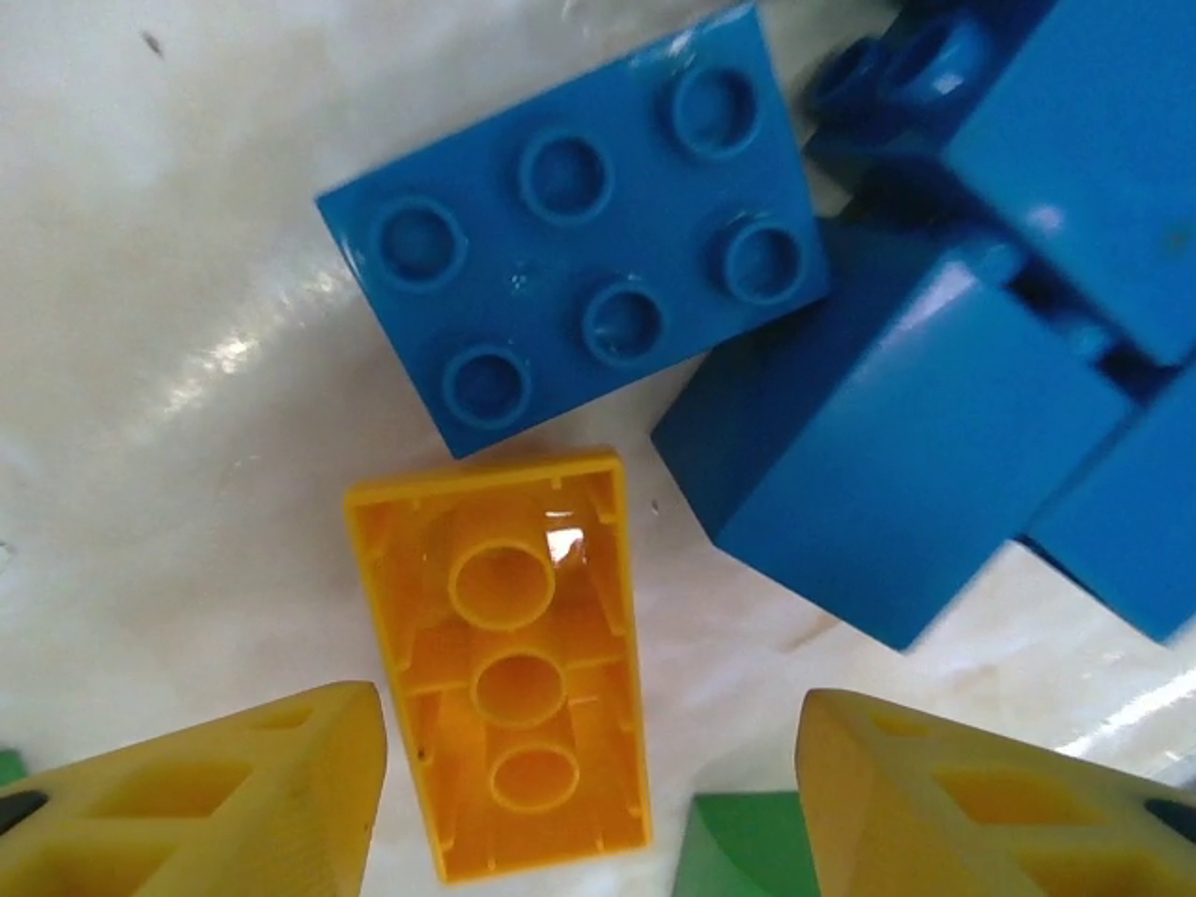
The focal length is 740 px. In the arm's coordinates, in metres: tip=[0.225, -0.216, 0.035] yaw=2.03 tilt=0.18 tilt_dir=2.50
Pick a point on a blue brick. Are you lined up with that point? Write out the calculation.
Blue brick: pixel (617, 225)
Going straight down, the gripper lands at: (584, 692)
Offset right in the picture ≈ 0.003 m
Offset up in the picture ≈ 0.061 m
Picture right, in the arm's axes = (cos(yaw), sin(yaw)) = (cos(2.03), sin(2.03)) = (-0.443, 0.896)
Picture up, in the arm's axes = (-sin(yaw), cos(yaw)) = (-0.896, -0.443)
Move = offset right * picture right + offset up * picture up = 0.003 * (-0.443, 0.896) + 0.061 * (-0.896, -0.443) = (-0.056, -0.024) m
New position = tip + move = (0.225, -0.216) + (-0.056, -0.024) = (0.169, -0.240) m
Length of the move = sqrt((-0.056)^2 + (-0.024)^2) = 0.061 m
Lined up (within 0.02 m)? 0.061 >= 0.02, so no
